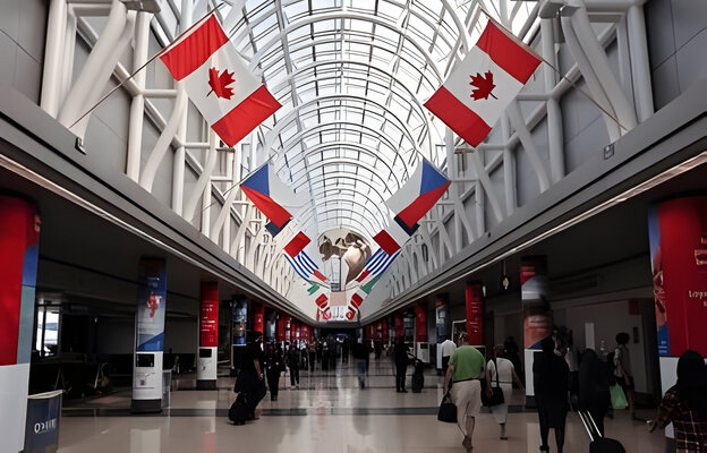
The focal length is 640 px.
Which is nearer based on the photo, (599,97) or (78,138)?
(78,138)

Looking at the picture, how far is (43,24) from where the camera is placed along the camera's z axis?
9656 mm

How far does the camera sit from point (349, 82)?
128ft

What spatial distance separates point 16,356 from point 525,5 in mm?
14979

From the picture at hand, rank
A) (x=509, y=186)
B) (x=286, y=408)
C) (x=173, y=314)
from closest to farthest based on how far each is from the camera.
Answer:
(x=286, y=408)
(x=509, y=186)
(x=173, y=314)

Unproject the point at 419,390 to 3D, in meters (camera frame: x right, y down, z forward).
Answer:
(2.16, 5.34, 20.78)

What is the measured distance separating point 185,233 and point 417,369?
9833 millimetres

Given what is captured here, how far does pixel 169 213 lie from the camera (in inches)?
526

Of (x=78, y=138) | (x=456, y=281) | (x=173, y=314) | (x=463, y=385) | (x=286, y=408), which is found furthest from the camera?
(x=173, y=314)

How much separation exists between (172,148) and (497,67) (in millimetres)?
10715

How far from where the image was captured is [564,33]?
34.6 feet

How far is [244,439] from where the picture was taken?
10.9 m

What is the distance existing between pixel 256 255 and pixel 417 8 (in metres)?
18.9

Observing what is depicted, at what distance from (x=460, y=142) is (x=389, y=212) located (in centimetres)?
2838

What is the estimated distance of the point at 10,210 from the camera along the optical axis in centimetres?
867

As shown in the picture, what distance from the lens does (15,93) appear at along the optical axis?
644 centimetres

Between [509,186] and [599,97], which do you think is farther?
[509,186]

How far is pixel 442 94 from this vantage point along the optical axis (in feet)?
39.3

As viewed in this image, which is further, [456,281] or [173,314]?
[173,314]

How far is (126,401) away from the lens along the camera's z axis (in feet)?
60.2

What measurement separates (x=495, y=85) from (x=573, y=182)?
225 centimetres

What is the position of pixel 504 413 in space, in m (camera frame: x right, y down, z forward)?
(2.60, 3.22, 10.95)

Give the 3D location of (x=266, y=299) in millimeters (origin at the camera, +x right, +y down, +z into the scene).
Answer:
(-4639, 3911, 34094)
